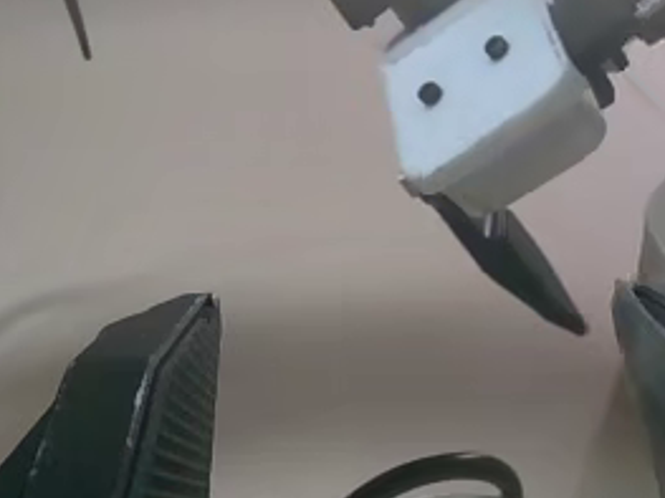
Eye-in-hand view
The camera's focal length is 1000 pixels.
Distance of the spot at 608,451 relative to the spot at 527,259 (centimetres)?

about 11.6 cm

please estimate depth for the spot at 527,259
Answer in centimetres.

about 30.0 cm

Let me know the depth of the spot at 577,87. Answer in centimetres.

about 22.3 cm

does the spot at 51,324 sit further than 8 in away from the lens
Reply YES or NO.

YES

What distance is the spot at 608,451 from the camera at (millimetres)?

about 377 mm

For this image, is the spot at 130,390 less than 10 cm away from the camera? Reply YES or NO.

YES

